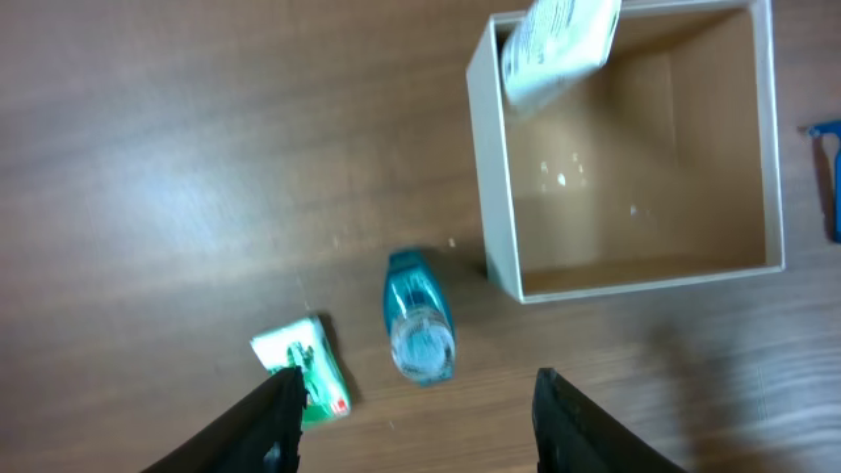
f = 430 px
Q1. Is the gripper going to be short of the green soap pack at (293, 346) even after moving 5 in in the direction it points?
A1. Yes.

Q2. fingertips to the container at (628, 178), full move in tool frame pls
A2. Move 7.3 in right, 1.9 in down and 11.7 in forward.

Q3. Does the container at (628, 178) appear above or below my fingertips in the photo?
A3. In the photo, the container at (628, 178) is above the fingertips.

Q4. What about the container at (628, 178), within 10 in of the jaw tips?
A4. No.

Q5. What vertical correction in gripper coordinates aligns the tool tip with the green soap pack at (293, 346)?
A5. Move the gripper 6.5 in down.

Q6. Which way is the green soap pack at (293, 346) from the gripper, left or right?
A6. Going by the photo, left.

